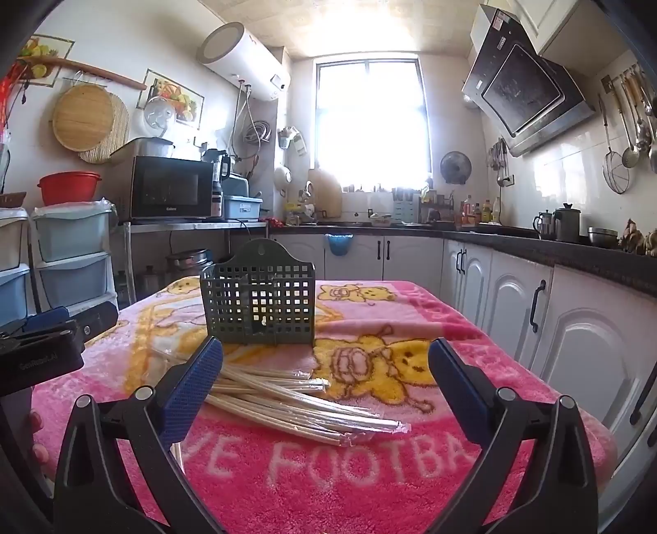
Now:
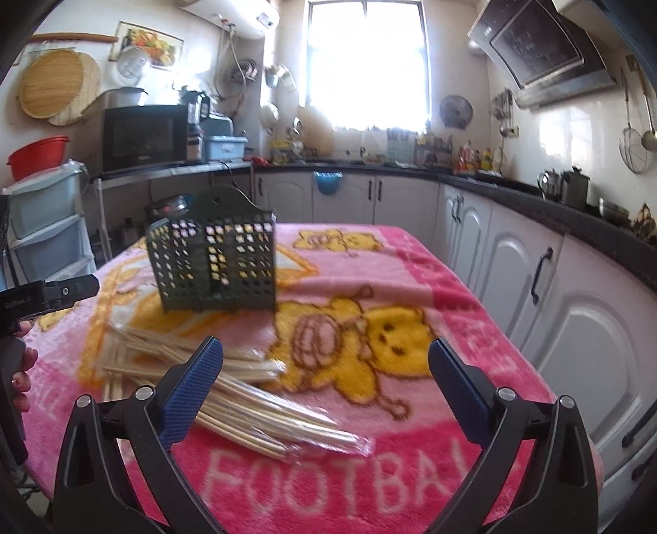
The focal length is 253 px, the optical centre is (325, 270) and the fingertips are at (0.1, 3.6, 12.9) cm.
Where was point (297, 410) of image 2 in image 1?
[343, 408]
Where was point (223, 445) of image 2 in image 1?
[284, 438]
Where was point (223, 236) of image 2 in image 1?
[266, 282]
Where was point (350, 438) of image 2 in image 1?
[390, 423]
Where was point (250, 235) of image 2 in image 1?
[290, 282]
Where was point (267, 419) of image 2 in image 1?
[320, 415]
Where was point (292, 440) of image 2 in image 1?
[344, 429]
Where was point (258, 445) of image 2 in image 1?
[316, 435]
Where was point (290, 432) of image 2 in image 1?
[341, 422]
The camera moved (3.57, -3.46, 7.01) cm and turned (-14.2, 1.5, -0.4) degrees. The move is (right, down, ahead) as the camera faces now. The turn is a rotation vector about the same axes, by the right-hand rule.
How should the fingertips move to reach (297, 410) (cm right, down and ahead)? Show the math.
Match in image 1: (343, 408)
Lens distortion: significant, but it mostly cancels in the depth
Without the rotation = (343, 408) rotated by (14.2, -1.5, 0.4) degrees = (334, 335)
Shift in y = 335 - 410 = -75 px
Pixels from centre = 335 - 270 = 65 px
Depth = (focal length × move down - pixels from centre × move ahead) / shift = (253 × (-3.46) - 65 × 7.01) / (-75) = (-875.38 - 455.65) / (-75) = -1331.03 / (-75) = 17.7 cm
Right of the camera ≈ -2.3 cm
Down from the camera ≈ 11.1 cm
Offset = (right, down, depth) - fingertips = (-2.3, 11.1, 17.7) - (0.1, 3.6, 12.9) = (-2.4, 7.5, 4.8) cm
If I closed now, would that point be between the fingertips? no
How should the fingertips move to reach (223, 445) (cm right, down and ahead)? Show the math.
Match in image 1: (284, 438)
Lens distortion: too large to triangulate
Estimated depth ≈ 14.9 cm
Right of the camera ≈ -8.0 cm
Down from the camera ≈ 13.6 cm
Offset = (right, down, depth) - fingertips = (-8.0, 13.6, 14.9) - (0.1, 3.6, 12.9) = (-8.1, 10.0, 2.0) cm
If I closed now, would that point be between the fingertips? no
